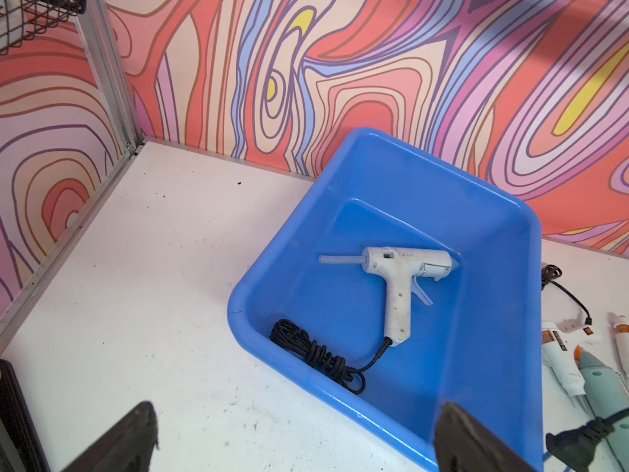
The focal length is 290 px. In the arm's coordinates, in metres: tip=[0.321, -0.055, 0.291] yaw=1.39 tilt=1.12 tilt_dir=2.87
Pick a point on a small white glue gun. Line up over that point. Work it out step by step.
Small white glue gun: at (398, 265)
Where the gripper would land: (249, 465)
Error right in the picture ≈ 0.206 m
Error up in the picture ≈ 0.240 m
Picture right, in the arm's axes = (cos(yaw), sin(yaw)) = (cos(1.39), sin(1.39)) = (0.180, 0.984)
Picture up, in the arm's axes = (-sin(yaw), cos(yaw)) = (-0.984, 0.180)
Move = error right * picture right + error up * picture up = 0.206 * (0.180, 0.984) + 0.240 * (-0.984, 0.180) = (-0.199, 0.246) m
New position = tip + move = (0.321, -0.055) + (-0.199, 0.246) = (0.122, 0.191) m
Length of the move = sqrt((-0.199)^2 + 0.246^2) = 0.316 m
Lined up before moving (within 0.02 m)? 0.316 >= 0.02, so no
